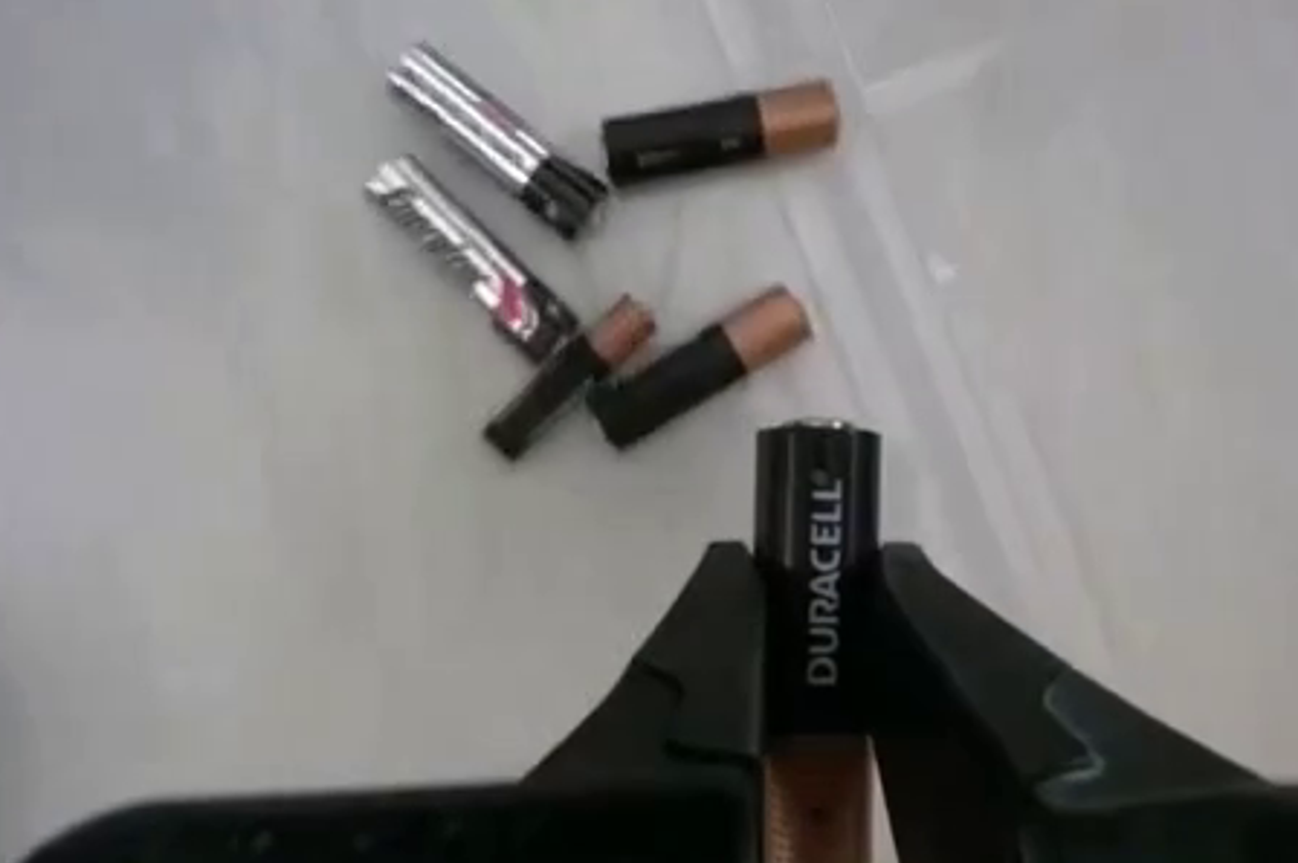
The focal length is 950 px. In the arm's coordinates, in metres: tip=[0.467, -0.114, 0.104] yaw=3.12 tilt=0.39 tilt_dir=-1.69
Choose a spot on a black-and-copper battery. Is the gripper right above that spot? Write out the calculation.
Black-and-copper battery: at (804, 592)
Where the gripper would land: (775, 547)
Offset right in the image ~ -0.005 m (measured in the arm's xy plane; from this camera angle, the point appears right of the landing spot)
Offset up in the image ~ 0.005 m (measured in the arm's xy plane; from this camera angle, the point appears below the landing spot)
Image right, in the arm's axes = (cos(yaw), sin(yaw)) = (cos(3.12), sin(3.12)) = (-1.000, 0.022)
Image up, in the arm's axes = (-sin(yaw), cos(yaw)) = (-0.022, -1.000)
Move = offset right * image right + offset up * image up = -0.005 * (-1.000, 0.022) + 0.005 * (-0.022, -1.000) = (0.005, -0.005) m
Target = tip + move = (0.467, -0.114) + (0.005, -0.005) = (0.472, -0.119) m
Distance to move = sqrt(0.005**2 + (-0.005)**2) = 0.007 m
Lined up (within 0.02 m)? 0.007 < 0.02, so yes
